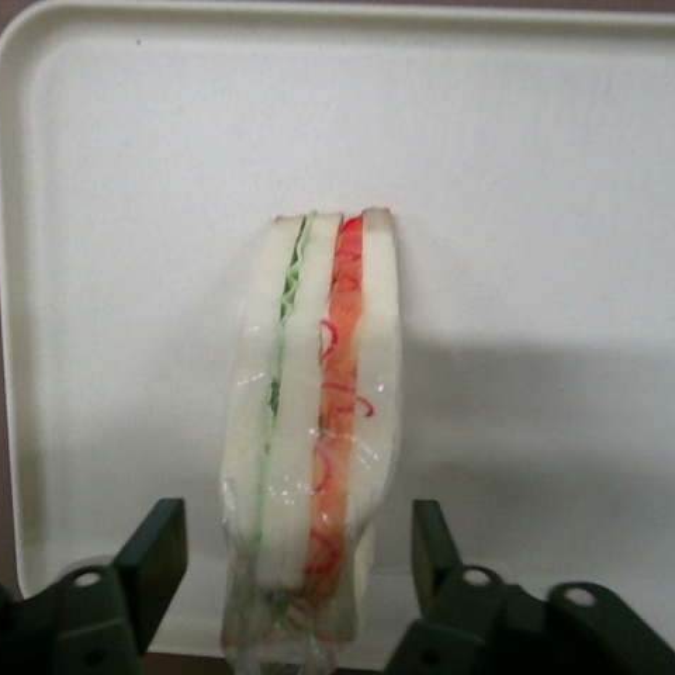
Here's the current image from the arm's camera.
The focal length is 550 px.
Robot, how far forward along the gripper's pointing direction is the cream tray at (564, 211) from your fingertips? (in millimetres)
65
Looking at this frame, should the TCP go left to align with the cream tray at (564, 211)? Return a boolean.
false
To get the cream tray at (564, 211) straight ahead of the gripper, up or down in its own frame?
up
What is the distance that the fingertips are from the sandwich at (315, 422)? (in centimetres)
3.1
